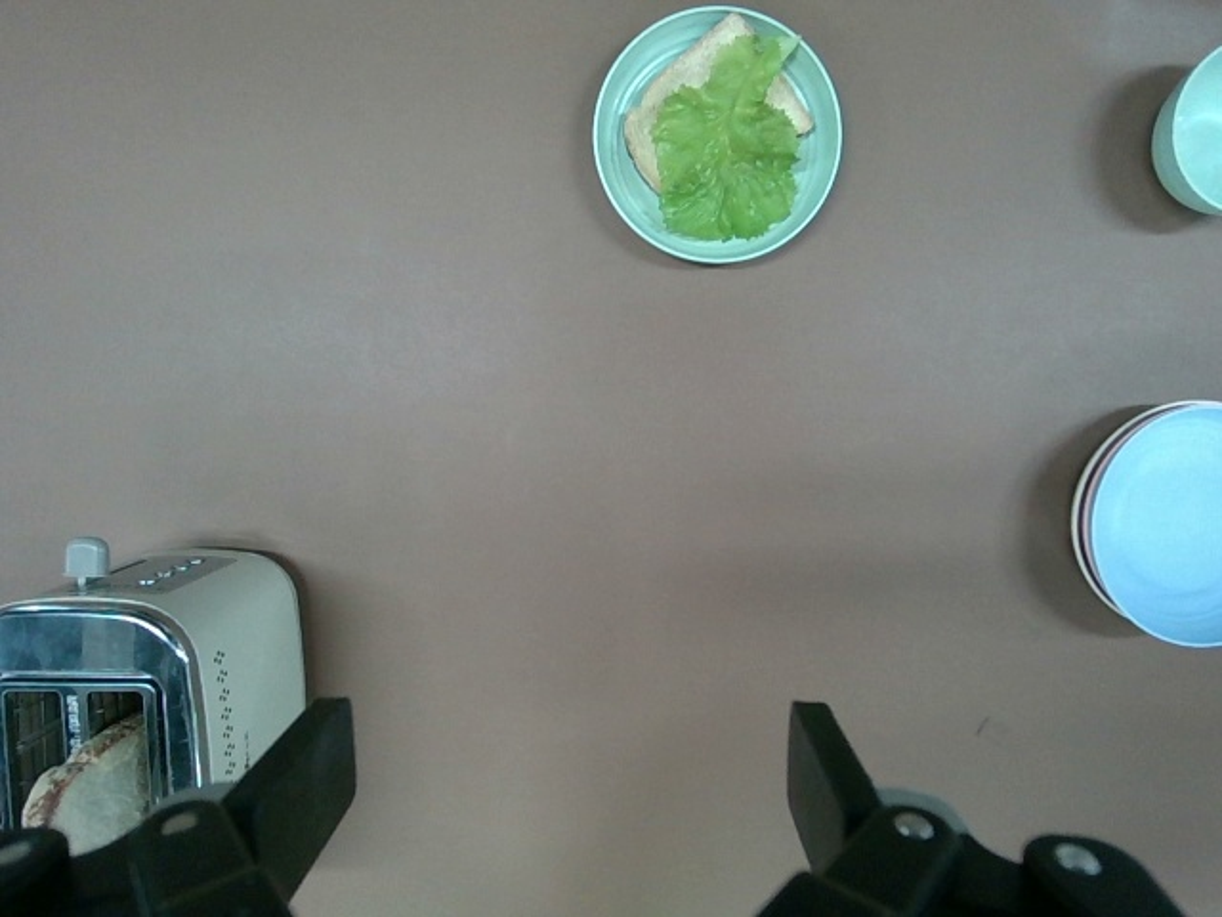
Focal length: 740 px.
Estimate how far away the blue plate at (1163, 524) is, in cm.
62.7
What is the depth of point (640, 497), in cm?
63.3
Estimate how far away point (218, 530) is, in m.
0.630
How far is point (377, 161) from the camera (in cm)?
60.4
